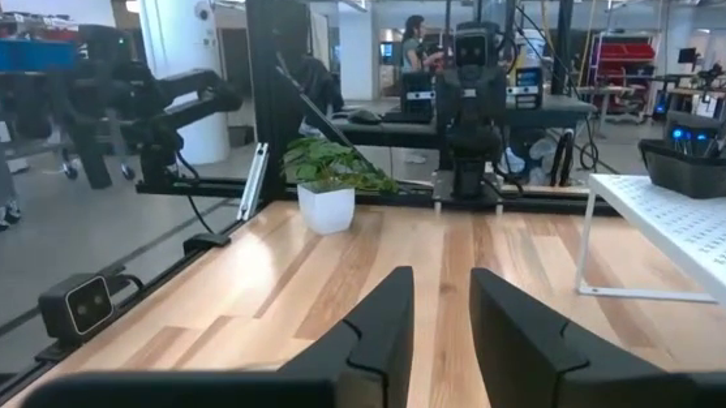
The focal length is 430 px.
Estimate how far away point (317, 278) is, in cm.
51.2
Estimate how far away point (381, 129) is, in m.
1.172
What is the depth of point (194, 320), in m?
0.424
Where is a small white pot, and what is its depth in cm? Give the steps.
Location: (326, 209)
Edge pixels: (300, 209), (353, 212)
Size in pixels = sqrt((353 - 300)^2 + (212 - 209)^2) = 53 px
Physical size ≈ 8.1 cm
Depth = focal length * physical size / size in pixels = 430 * 8.1 / 53 = 65.7 cm
